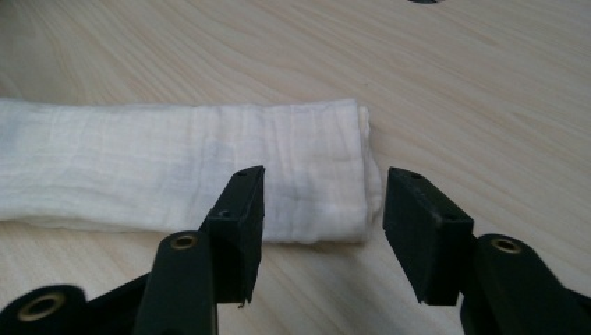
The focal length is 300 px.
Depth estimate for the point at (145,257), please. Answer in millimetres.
137
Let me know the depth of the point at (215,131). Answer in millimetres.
155
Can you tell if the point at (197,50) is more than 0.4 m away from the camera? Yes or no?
No
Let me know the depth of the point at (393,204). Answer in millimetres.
92
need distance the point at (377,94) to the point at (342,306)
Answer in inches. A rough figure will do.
5
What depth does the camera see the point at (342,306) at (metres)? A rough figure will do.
0.12
